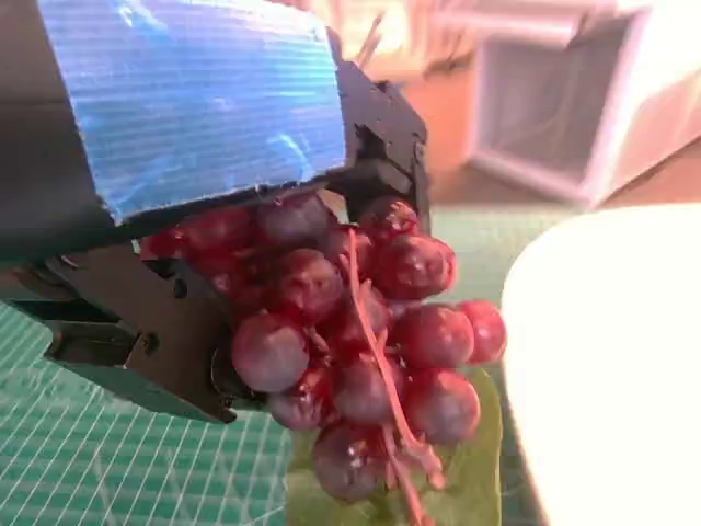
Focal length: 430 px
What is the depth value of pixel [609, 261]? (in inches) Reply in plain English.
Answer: Along the camera's viewing axis, pixel [609, 261] is 8.5 inches out.
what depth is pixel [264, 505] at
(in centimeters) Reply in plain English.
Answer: In camera coordinates, pixel [264, 505] has a depth of 17.8 centimeters.
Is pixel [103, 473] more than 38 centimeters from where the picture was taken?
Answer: No
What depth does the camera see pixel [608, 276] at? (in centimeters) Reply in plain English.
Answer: From the lens, pixel [608, 276] is about 21.7 centimeters away.
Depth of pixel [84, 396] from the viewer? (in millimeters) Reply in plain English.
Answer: Pixel [84, 396] sits 228 millimeters from the camera.
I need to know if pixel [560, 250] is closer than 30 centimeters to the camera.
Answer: Yes
